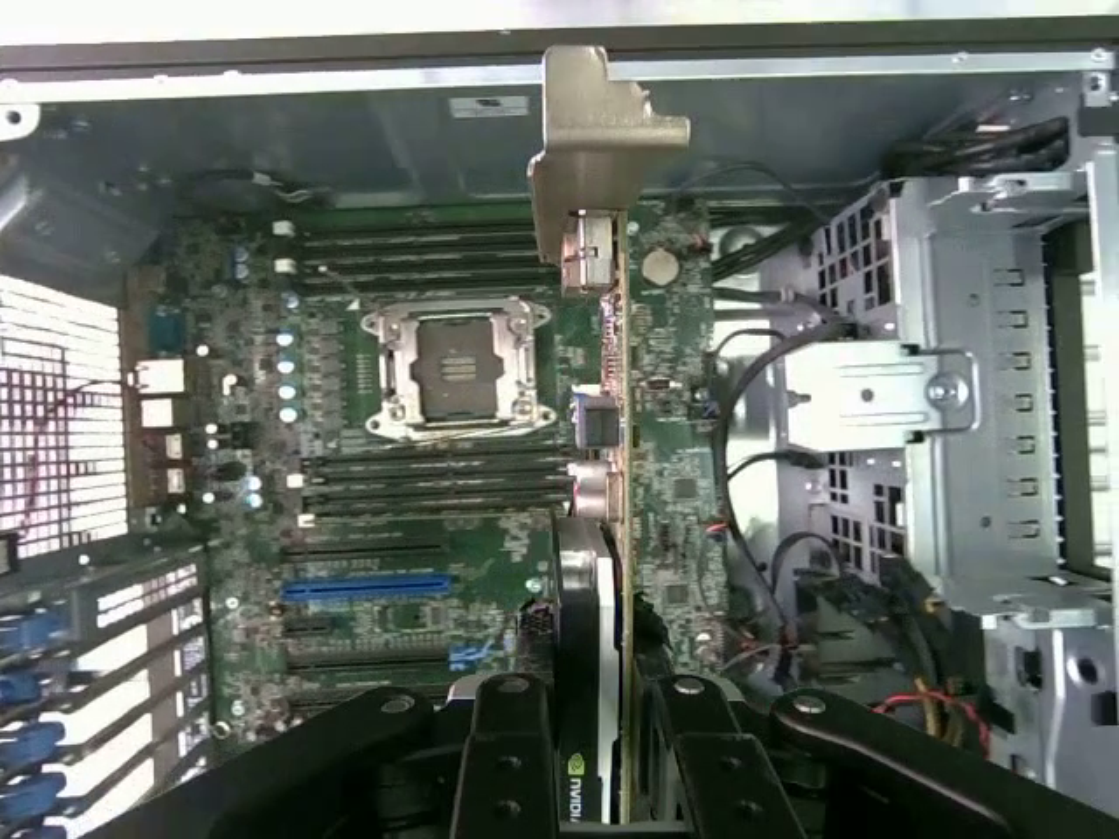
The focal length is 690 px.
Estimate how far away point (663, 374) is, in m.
0.382
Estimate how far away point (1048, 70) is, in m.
0.245
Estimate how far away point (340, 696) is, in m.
0.376
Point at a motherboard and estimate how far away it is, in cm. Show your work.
Position in the image: (371, 374)
Edge pixels: (141, 484), (709, 460)
Size in pixels = √((709 − 141)² + (484 − 460)²) = 569 px
Physical size ≈ 30.2 cm
Depth = focal length × physical size ÷ size in pixels = 690 × 30.2 ÷ 569 = 36.6 cm
